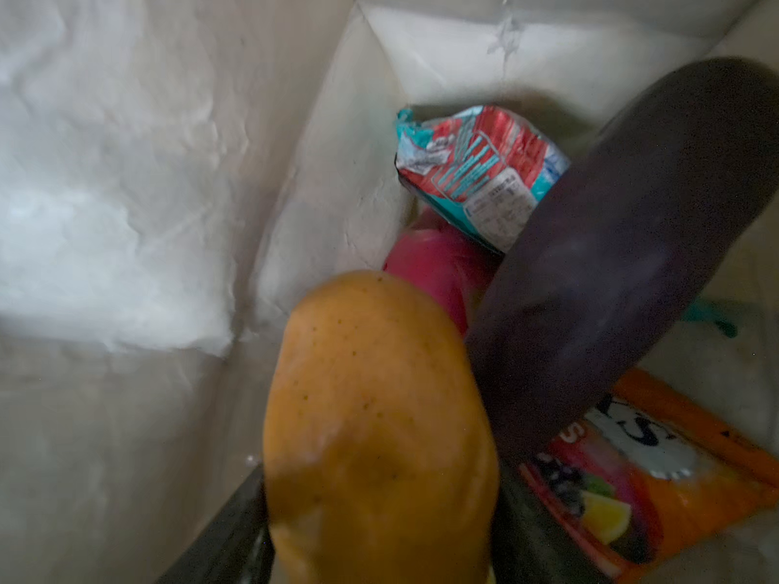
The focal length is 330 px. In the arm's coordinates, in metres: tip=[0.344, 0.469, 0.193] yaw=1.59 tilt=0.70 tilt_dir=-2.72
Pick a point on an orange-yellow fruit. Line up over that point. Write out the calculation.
Orange-yellow fruit: at (372, 404)
Spot straight below the gripper: (380, 475)
Error right in the picture ≈ 0.007 m (measured in the arm's xy plane; from this camera angle, the point appears left of the landing spot)
Error up in the picture ≈ 0.023 m
Picture right, in the arm's axes = (cos(yaw), sin(yaw)) = (cos(1.59), sin(1.59)) = (-0.019, 1.000)
Picture up, in the arm's axes = (-sin(yaw), cos(yaw)) = (-1.000, -0.019)
Move = error right * picture right + error up * picture up = 0.007 * (-0.019, 1.000) + 0.023 * (-1.000, -0.019) = (-0.023, 0.007) m
New position = tip + move = (0.344, 0.469) + (-0.023, 0.007) = (0.321, 0.476) m
Distance to move = sqrt((-0.023)^2 + 0.007^2) = 0.024 m
Lined up already (within 0.02 m)? 0.024 >= 0.02, so no
